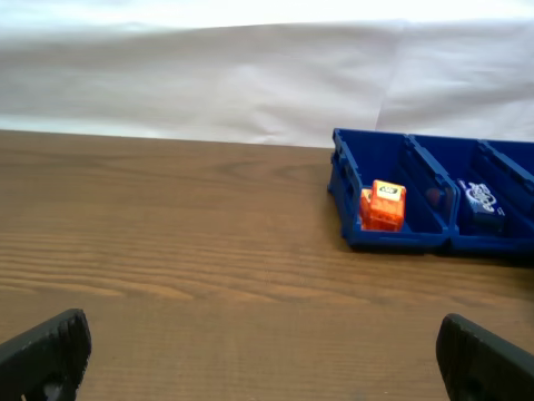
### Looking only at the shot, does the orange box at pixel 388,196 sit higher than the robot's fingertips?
Yes

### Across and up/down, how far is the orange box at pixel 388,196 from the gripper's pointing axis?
0.128 metres to the right; 0.099 metres down

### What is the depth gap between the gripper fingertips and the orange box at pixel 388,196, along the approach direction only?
Approx. 0.298 metres

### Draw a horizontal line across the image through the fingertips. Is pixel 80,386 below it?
Yes

